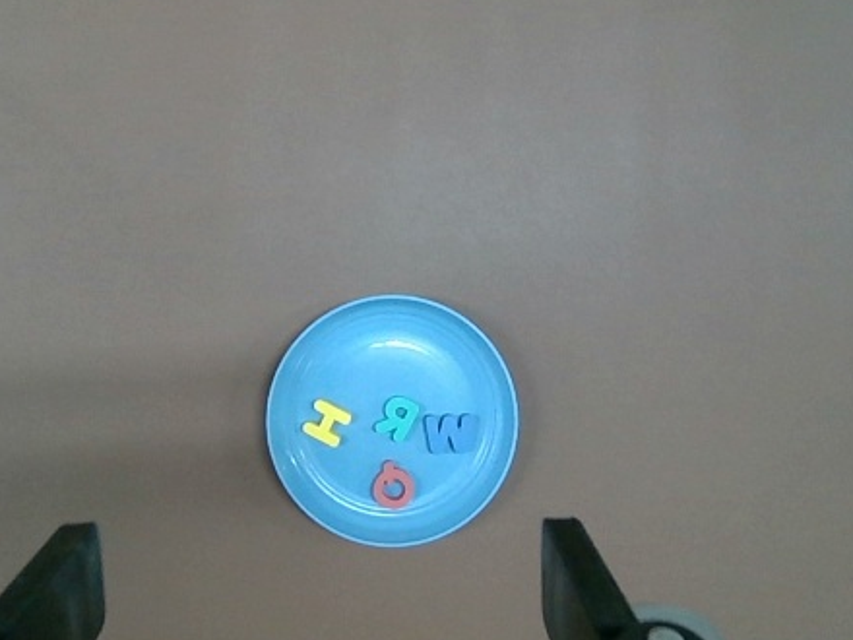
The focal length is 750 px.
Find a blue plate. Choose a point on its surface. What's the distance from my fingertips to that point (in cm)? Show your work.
Where the fingertips would meet: at (323, 530), depth ≈ 16.4 cm
Blue plate: at (392, 414), depth ≈ 60.4 cm
Forward = object depth − fingertip depth = 60.4 − 16.4 = 44.0 cm
Right of the fingertips ≈ 2.7 cm
Down from the fingertips ≈ 6.6 cm
Total distance = √(forward² + right² + down²) = √(44.0² + 2.7² + 6.6²) = 44.6 cm
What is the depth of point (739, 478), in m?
0.614
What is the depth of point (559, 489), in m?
0.612
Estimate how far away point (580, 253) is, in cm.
61.7
